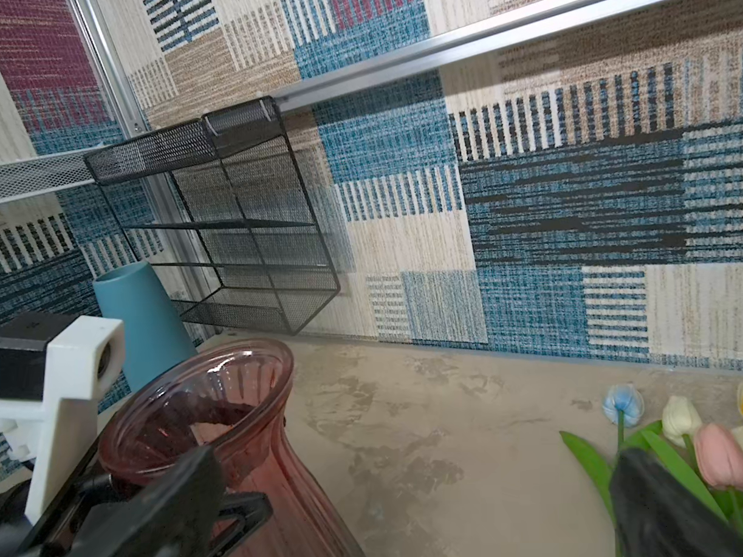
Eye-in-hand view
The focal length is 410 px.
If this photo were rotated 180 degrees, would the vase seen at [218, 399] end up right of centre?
Yes.
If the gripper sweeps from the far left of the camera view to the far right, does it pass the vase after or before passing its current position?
Before.
